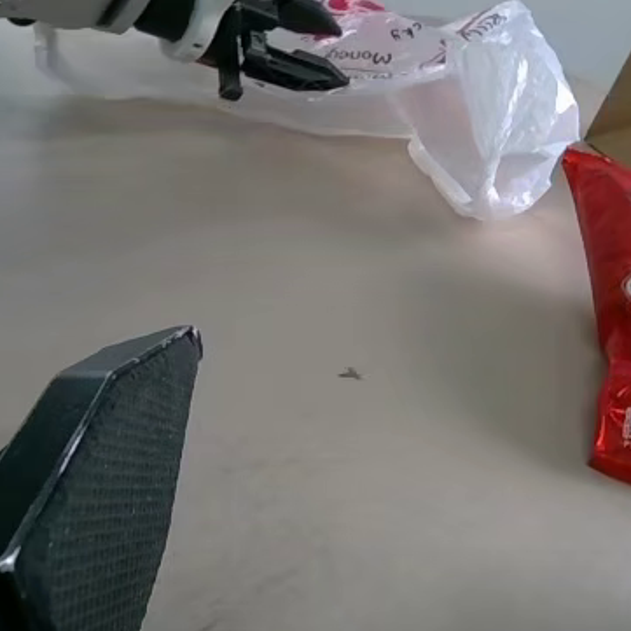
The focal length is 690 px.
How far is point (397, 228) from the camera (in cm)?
34.7
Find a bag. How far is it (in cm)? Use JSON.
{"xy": [476, 93], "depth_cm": 36.2}
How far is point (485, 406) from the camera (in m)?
0.245
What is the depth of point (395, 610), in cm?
16.9
